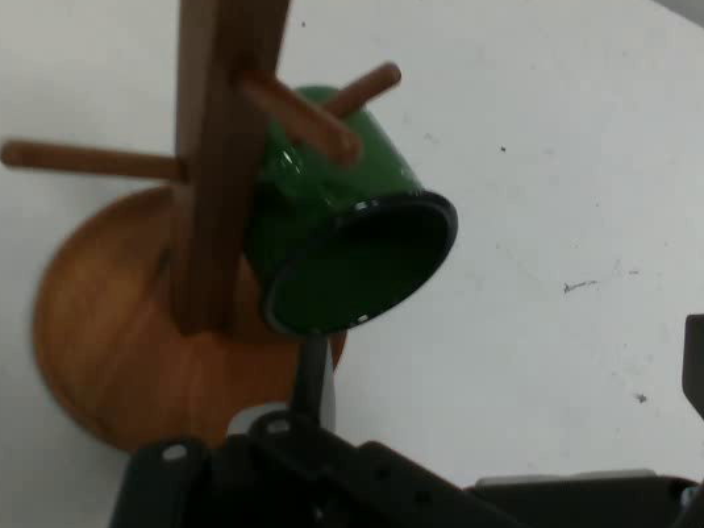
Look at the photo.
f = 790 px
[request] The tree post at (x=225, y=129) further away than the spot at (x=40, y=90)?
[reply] No.
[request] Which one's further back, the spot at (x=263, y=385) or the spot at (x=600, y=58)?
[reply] The spot at (x=600, y=58).
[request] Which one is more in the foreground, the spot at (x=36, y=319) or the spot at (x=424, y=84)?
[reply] The spot at (x=36, y=319).
